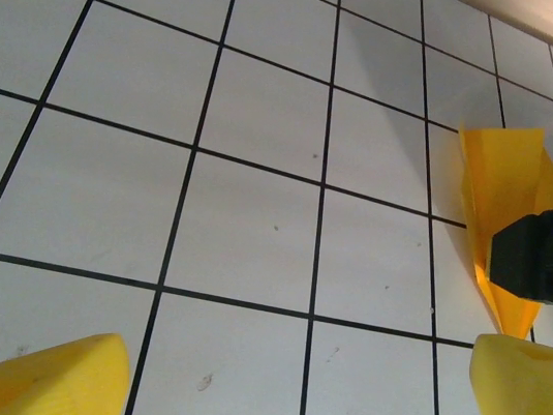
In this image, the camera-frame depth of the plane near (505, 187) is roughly 0.350 m.
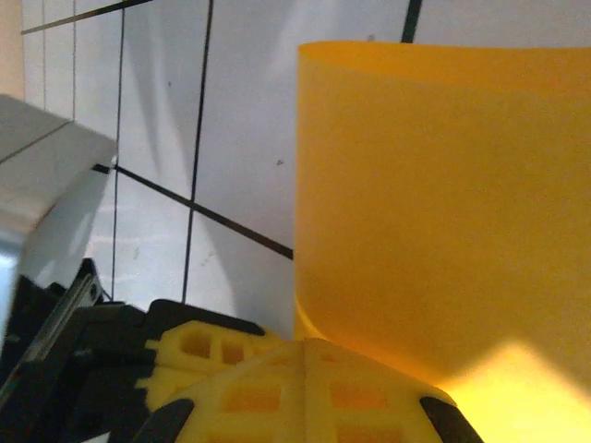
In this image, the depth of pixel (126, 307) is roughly 0.116 m.
